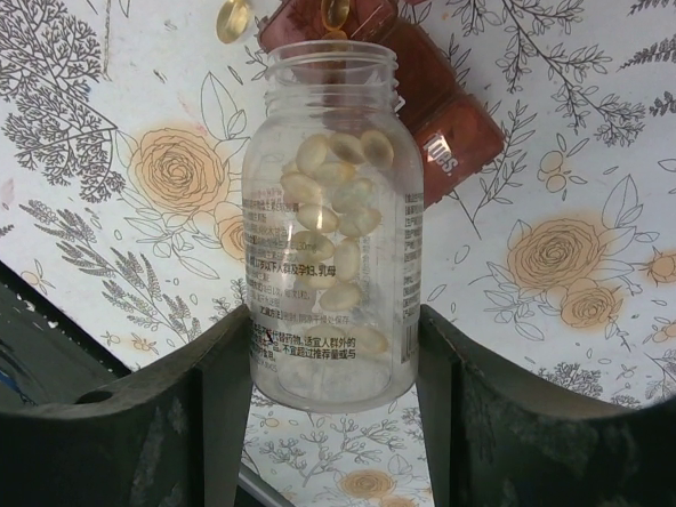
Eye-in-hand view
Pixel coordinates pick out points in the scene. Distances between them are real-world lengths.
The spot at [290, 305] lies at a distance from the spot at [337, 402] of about 1.1 inches.
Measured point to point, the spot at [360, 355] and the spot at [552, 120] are 4.9 inches apart.
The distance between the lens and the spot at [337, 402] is 4.5 inches.
